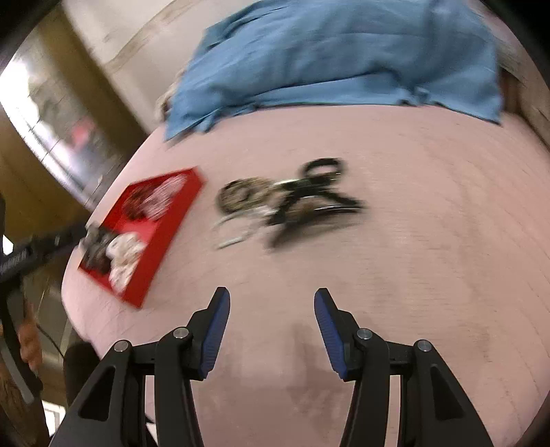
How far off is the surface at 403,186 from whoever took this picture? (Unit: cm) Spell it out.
Twenty-one centimetres.
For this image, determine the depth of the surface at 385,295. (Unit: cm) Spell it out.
Sixteen centimetres.
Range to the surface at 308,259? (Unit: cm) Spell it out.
Twenty-one centimetres.
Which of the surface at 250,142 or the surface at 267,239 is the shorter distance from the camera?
The surface at 267,239.
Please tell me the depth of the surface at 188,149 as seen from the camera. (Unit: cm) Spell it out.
Forty-eight centimetres.
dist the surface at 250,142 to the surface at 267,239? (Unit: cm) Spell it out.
Twenty-four centimetres.
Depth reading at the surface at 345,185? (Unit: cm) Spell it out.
Twenty-four centimetres.
